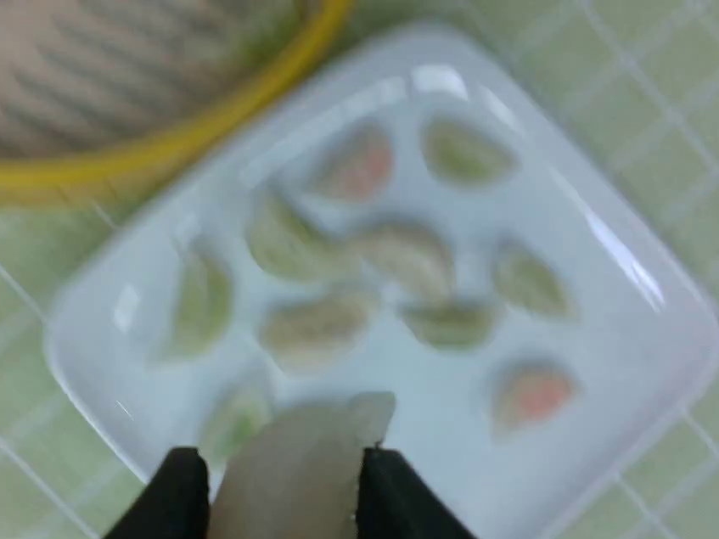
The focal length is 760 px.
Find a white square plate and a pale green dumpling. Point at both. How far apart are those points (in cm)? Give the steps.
White square plate: at (639, 349), depth ≈ 35.8 cm
Pale green dumpling: at (469, 160), depth ≈ 34.4 cm
Offset in the image plane ≈ 11.9 cm
Depth offset = 35.8 − 34.4 = 1.4 cm
Total distance = √(offset in the image plane² + depth offset²) = √(11.9² + 1.4²) = 12.0 cm
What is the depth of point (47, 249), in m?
0.320
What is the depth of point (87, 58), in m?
0.303
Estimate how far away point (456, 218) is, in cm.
34.6
